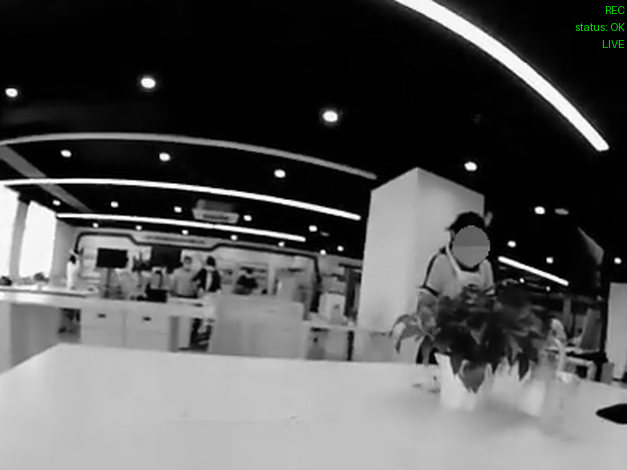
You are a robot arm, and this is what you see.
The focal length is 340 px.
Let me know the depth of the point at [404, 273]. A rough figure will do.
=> 317 centimeters
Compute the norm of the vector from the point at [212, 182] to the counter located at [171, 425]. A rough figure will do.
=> 483 centimeters
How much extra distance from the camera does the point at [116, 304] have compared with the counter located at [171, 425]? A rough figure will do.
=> 186 centimeters
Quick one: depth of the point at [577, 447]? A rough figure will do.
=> 43 centimeters
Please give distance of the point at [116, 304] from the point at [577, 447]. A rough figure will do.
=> 281 centimeters
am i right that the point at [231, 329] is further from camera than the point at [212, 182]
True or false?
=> false
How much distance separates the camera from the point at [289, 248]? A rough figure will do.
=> 530 centimeters
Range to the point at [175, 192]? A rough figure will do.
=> 511 centimeters
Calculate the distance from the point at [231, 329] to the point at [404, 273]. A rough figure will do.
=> 199 centimeters
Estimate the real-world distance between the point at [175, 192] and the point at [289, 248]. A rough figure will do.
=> 206 centimeters
